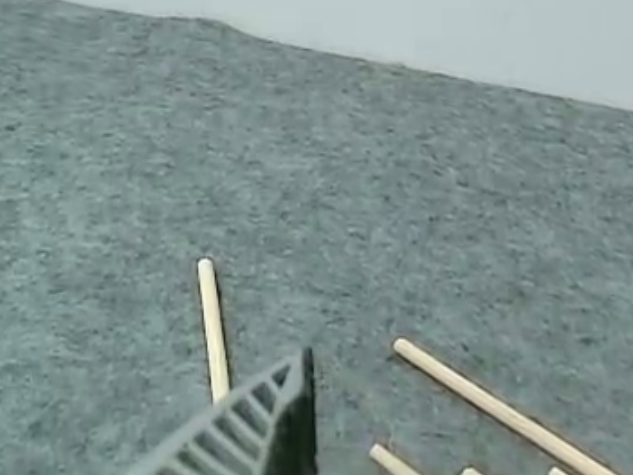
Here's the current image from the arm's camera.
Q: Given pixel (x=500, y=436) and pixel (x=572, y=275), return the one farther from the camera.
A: pixel (x=572, y=275)
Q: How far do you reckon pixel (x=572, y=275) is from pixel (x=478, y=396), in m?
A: 0.091 meters
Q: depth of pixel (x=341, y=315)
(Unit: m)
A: 0.298 meters
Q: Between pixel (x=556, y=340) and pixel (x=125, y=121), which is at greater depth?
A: pixel (x=125, y=121)
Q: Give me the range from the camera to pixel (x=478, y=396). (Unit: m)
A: 0.270 meters
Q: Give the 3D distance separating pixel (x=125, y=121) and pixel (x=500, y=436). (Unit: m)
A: 0.217 meters
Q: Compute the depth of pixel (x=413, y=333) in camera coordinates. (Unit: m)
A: 0.296 meters
